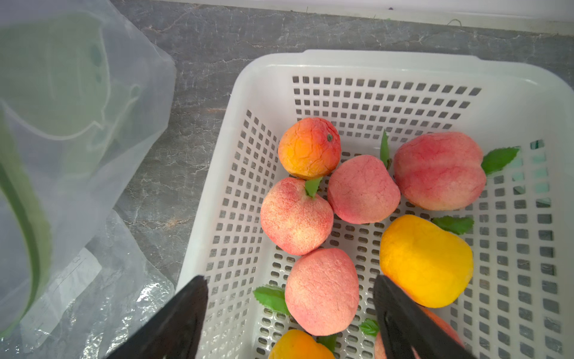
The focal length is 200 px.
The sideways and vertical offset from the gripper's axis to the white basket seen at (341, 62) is 46 mm to the right and 91 mm up.
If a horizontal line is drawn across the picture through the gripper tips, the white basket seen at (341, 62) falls above it.
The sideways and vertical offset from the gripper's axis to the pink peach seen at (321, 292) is 27 mm to the right and 69 mm down.
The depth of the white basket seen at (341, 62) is 181 mm.
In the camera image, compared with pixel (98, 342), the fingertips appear higher.
